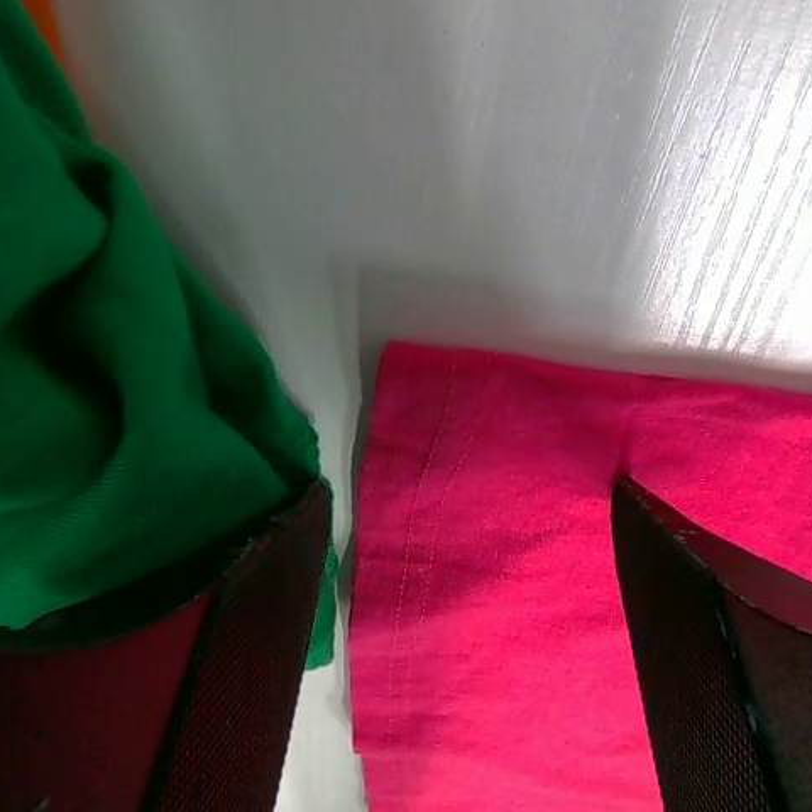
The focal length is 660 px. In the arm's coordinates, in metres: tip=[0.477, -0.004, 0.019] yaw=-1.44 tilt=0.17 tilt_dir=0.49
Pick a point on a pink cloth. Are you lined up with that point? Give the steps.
Pink cloth: at (494, 692)
Going straight down, the gripper lands at: (469, 476)
Gap right in the image ≈ 0.008 m
Gap up in the image ≈ -0.118 m
Image right, in the arm's axes = (cos(yaw), sin(yaw)) = (cos(-1.44), sin(-1.44)) = (0.130, -0.991)
Image up, in the arm's axes = (-sin(yaw), cos(yaw)) = (0.991, 0.130)
Move = gap right × image right + gap up × image up = 0.008 × (0.130, -0.991) + (-0.118) × (0.991, 0.130) = (-0.116, -0.023) m
New position = tip + move = (0.477, -0.004) + (-0.116, -0.023) = (0.361, -0.027) m
Length of the move = √((-0.116)² + (-0.023)²) = 0.118 m
Lined up (within 0.02 m)? 0.118 ≥ 0.02, so no
